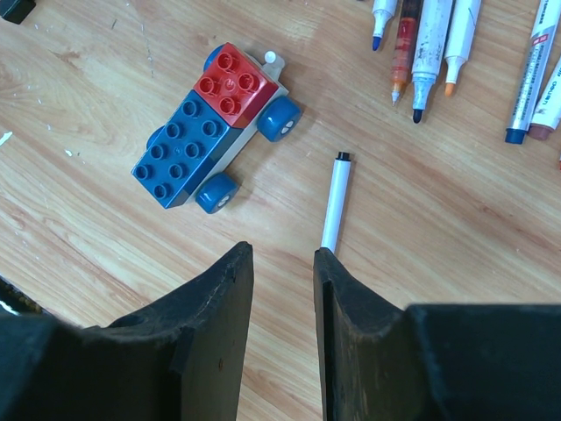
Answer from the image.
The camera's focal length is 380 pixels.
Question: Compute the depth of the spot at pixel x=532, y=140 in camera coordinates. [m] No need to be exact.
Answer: Approximately 0.20 m.

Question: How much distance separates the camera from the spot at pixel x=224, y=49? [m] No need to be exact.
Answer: Approximately 0.20 m.

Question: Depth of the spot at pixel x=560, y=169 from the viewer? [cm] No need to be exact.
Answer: Approximately 20 cm.

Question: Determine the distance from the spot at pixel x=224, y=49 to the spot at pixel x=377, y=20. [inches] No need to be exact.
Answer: Approximately 3 in.

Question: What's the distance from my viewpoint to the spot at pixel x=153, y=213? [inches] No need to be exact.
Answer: Approximately 11 in.

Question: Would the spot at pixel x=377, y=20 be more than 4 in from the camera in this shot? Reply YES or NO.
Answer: YES.

